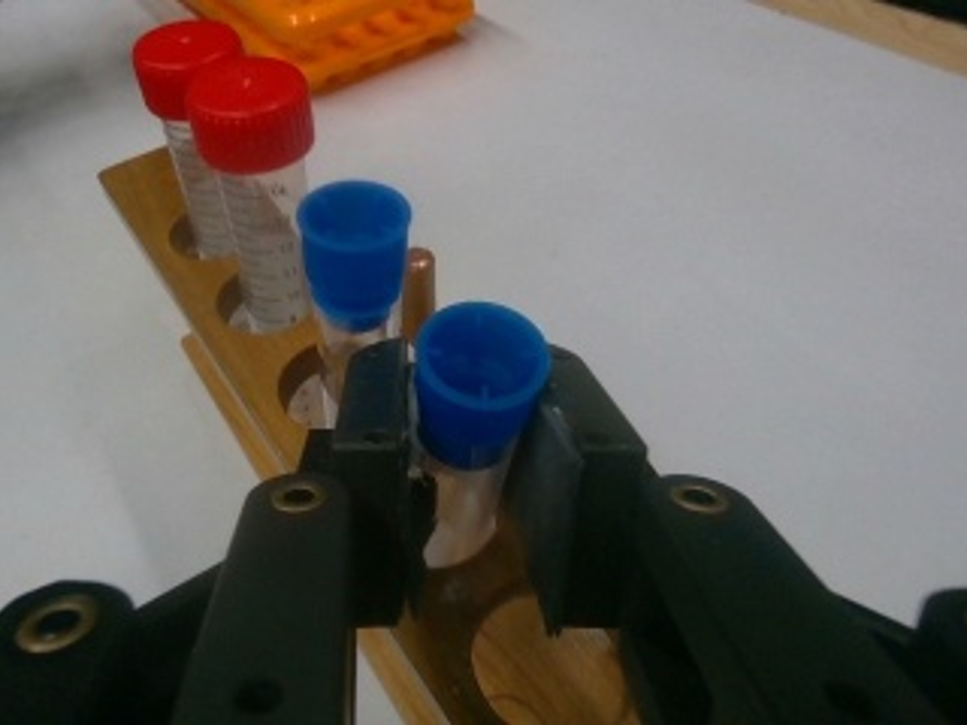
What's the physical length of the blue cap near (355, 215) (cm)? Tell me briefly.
Tip to tip, the blue cap near (355, 215) measures about 1.9 cm.
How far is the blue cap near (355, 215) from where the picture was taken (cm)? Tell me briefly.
In this image, the depth of the blue cap near (355, 215) is roughly 8.1 cm.
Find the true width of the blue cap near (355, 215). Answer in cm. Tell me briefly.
To grasp the blue cap near (355, 215), the gripper must open about 1.2 cm.
